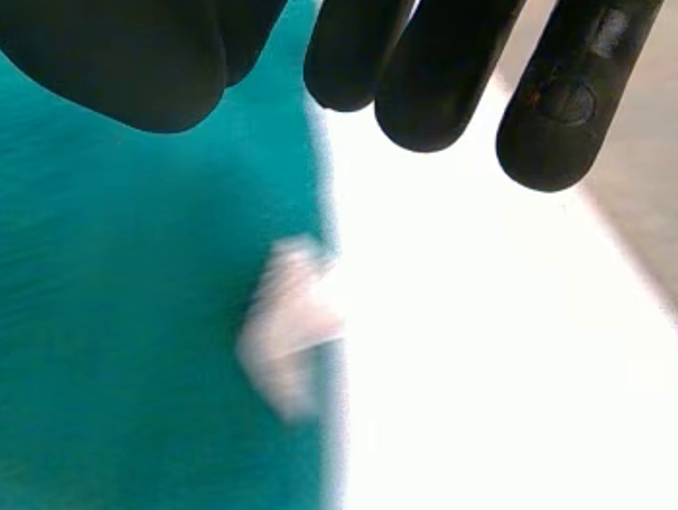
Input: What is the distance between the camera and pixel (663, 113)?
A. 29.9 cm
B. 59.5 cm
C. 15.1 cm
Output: B
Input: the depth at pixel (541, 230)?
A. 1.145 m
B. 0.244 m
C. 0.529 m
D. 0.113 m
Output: C
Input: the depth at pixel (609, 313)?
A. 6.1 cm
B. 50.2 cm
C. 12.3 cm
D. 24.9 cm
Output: B
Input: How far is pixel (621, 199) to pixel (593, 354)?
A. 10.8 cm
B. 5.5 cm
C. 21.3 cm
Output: C
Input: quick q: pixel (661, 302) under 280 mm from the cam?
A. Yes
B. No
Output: B
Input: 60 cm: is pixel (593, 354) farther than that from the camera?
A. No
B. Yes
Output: A
